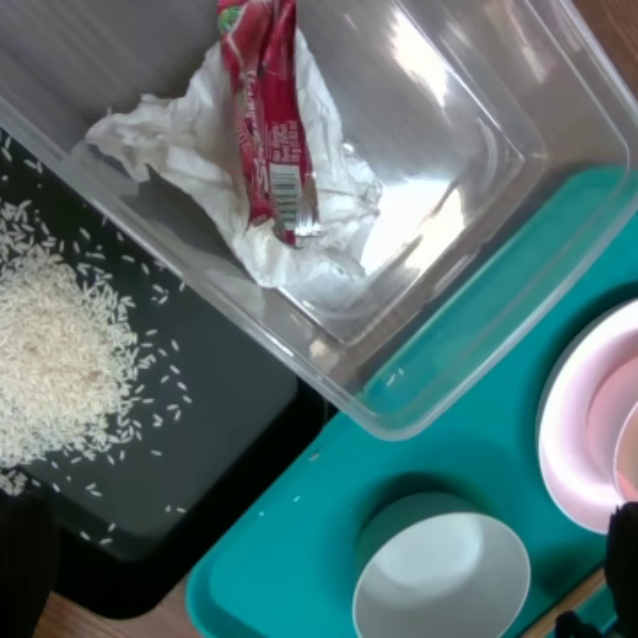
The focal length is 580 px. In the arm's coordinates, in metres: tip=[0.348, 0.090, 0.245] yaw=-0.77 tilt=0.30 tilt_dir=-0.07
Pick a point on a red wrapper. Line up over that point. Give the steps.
Red wrapper: pixel (256, 78)
Spot straight below the gripper: (239, 279)
Gap right in the image ≈ 0.010 m
Gap up in the image ≈ 0.096 m
Image right, in the arm's axes = (cos(yaw), sin(yaw)) = (cos(-0.77), sin(-0.77)) = (0.718, -0.696)
Image up, in the arm's axes = (-sin(yaw), cos(yaw)) = (0.696, 0.718)
Move = gap right × image right + gap up × image up = 0.010 × (0.718, -0.696) + 0.096 × (0.696, 0.718) = (0.074, 0.062) m
New position = tip + move = (0.348, 0.090) + (0.074, 0.062) = (0.422, 0.152) m
Distance to move = √(0.074² + 0.062²) = 0.097 m
Lined up already (within 0.02 m)? 0.097 ≥ 0.02, so no
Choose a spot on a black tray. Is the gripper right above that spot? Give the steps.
Black tray: pixel (117, 576)
Spot straight below the gripper: (239, 279)
Gap right in the image ≈ -0.080 m
Gap up in the image ≈ -0.192 m
Image right, in the arm's axes = (cos(yaw), sin(yaw)) = (cos(-0.77), sin(-0.77)) = (0.718, -0.696)
Image up, in the arm's axes = (-sin(yaw), cos(yaw)) = (0.696, 0.718)
Move = gap right × image right + gap up × image up = -0.080 × (0.718, -0.696) + (-0.192) × (0.696, 0.718) = (-0.191, -0.082) m
New position = tip + move = (0.348, 0.090) + (-0.191, -0.082) = (0.157, 0.008) m
Distance to move = √((-0.191)² + (-0.082)²) = 0.208 m
Lined up (within 0.02 m)? 0.208 ≥ 0.02, so no
